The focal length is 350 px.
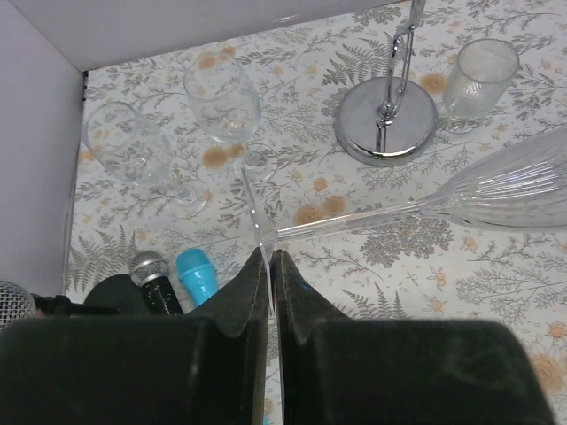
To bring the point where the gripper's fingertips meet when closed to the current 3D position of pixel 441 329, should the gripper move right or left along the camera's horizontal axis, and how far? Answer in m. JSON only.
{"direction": "right", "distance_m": 0.017}

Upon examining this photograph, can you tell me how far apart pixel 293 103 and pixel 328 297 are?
0.311m

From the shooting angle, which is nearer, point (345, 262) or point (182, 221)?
point (345, 262)

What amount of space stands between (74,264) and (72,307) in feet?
0.583

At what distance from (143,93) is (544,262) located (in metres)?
0.665

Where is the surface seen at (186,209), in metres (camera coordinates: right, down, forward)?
(-0.137, -0.010, 0.529)

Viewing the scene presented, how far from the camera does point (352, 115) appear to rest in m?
0.509

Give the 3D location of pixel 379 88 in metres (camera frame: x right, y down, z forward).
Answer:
(0.154, -0.190, 0.517)

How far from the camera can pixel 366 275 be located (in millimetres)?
454

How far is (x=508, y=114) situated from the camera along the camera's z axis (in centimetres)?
49.3

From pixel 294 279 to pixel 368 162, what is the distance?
0.426 meters

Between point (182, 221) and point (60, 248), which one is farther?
point (60, 248)

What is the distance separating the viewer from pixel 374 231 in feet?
1.547

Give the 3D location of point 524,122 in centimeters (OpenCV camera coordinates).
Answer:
(35.0, -13.2, 48.5)

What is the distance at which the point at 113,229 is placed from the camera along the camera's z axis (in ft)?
1.775

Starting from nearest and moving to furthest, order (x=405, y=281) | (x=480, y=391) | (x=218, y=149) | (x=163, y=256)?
1. (x=480, y=391)
2. (x=405, y=281)
3. (x=163, y=256)
4. (x=218, y=149)

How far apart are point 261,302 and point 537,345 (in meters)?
0.451

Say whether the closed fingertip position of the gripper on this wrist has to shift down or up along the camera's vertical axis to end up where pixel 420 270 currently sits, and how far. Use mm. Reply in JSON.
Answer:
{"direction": "down", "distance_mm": 52}

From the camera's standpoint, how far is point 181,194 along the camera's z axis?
0.538 meters

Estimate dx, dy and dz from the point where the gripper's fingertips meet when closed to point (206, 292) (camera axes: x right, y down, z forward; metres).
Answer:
(-0.088, 0.081, 0.298)

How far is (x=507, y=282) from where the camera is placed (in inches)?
16.65

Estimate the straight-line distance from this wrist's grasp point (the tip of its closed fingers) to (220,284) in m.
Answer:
0.352

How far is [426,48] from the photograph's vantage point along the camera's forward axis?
1.816 feet

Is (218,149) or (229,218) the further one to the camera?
(218,149)

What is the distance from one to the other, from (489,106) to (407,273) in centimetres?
23.4

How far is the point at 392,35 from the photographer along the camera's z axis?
0.573 meters

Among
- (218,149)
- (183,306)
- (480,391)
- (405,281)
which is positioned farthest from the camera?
(218,149)
